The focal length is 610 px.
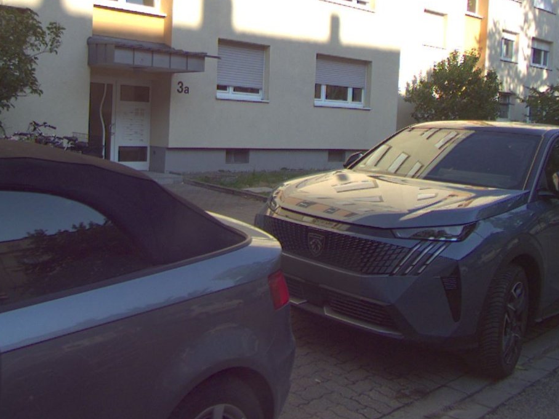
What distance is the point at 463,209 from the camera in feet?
13.2

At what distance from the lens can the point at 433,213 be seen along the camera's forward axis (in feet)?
13.1

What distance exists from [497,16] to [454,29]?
12.2ft

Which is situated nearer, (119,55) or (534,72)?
(119,55)

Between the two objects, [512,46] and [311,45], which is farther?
[512,46]

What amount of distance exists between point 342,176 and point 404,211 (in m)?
1.01

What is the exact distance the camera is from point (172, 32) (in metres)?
13.0

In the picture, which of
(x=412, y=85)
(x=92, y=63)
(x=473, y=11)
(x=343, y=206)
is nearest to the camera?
(x=343, y=206)

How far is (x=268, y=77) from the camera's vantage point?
50.7 feet

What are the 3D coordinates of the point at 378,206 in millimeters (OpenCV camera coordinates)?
(631, -28, 4211)

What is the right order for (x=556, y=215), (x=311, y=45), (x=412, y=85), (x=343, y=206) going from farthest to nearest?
(x=412, y=85) → (x=311, y=45) → (x=556, y=215) → (x=343, y=206)

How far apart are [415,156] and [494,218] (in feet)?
7.93

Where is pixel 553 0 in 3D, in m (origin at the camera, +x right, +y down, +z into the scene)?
(13.58, -10.20, 32.78)

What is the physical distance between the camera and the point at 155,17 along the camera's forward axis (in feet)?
42.7

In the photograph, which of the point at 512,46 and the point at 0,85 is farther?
the point at 512,46

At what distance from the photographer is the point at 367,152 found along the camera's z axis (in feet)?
18.6

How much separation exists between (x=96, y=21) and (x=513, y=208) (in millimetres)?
9999

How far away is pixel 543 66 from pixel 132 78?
82.9 feet

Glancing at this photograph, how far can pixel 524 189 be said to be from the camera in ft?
15.0

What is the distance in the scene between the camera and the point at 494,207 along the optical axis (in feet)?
13.9

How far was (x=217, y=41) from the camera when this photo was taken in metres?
14.0

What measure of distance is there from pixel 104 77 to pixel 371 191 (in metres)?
9.77

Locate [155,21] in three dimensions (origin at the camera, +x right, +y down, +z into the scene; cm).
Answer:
(-275, -403, 1307)
